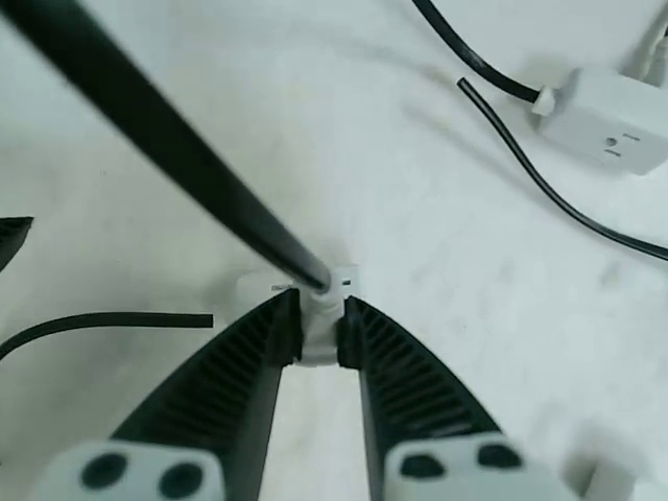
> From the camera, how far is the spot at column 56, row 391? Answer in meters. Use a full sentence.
The spot at column 56, row 391 appears at a camera distance of 0.193 m.
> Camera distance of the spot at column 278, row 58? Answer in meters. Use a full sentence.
The spot at column 278, row 58 lies at roughly 0.213 m from the camera.
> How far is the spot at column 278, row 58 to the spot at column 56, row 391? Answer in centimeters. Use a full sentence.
The straight-line distance between the spot at column 278, row 58 and the spot at column 56, row 391 is 16.9 cm.
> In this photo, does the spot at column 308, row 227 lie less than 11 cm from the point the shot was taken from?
nope
